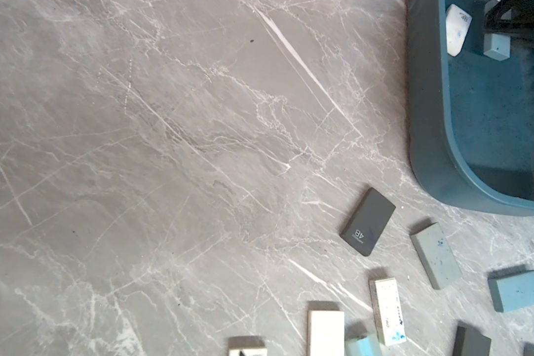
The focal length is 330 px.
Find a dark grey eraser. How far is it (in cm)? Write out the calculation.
Pixel: (370, 218)
Edge pixels: (353, 248), (383, 196)
Apparent size = √((383 - 353)² + (248 - 196)²) = 60 px
Actual size ≈ 4.6 cm
Distance = focal length · actual size / apparent size = 330 · 4.6 / 60 = 25.3 cm
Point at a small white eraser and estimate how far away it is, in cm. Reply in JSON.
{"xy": [327, 321], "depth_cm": 22.9}
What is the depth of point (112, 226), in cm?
21.6
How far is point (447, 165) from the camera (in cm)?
22.7
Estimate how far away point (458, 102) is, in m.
0.310
